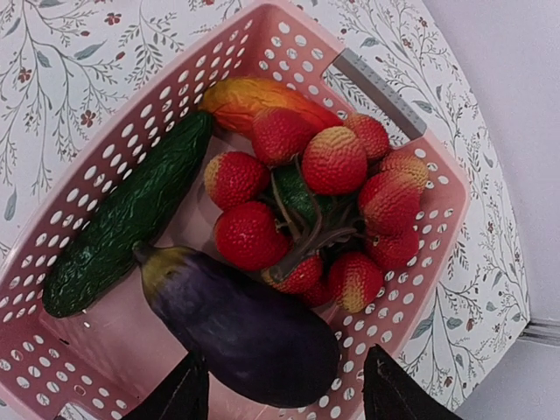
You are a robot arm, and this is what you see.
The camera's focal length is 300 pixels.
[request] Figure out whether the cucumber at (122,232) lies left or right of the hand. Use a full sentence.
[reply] The cucumber at (122,232) is positioned to the gripper's left.
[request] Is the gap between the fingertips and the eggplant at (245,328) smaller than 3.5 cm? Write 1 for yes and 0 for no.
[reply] 0
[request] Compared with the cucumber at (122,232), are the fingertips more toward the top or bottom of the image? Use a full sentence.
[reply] The fingertips are nearer the bottom of the image than the cucumber at (122,232).
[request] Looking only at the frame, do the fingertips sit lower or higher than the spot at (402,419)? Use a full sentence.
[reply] The fingertips are higher in the frame.
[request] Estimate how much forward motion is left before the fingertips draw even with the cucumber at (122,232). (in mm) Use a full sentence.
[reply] In the gripper's forward direction, the gap from the tips to the cucumber at (122,232) measures 75 mm.
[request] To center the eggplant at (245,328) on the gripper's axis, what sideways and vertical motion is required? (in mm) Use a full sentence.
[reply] Aligning the claw with the eggplant at (245,328) in the tool frame takes 20 mm left and 34 mm down.
